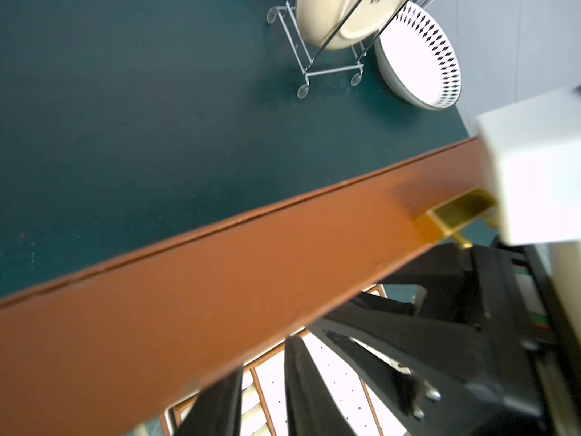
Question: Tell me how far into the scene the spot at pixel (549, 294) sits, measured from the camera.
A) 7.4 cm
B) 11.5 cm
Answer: B

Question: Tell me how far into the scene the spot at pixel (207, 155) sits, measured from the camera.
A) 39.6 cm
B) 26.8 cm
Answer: B

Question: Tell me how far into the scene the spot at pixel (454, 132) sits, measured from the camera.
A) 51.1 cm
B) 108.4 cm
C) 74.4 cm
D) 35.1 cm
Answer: A

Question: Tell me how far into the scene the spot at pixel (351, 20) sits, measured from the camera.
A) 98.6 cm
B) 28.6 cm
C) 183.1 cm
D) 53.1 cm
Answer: B

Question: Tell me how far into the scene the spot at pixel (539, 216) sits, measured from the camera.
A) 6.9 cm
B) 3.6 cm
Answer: A

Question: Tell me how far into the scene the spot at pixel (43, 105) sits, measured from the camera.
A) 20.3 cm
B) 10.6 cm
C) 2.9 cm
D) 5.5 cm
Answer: A

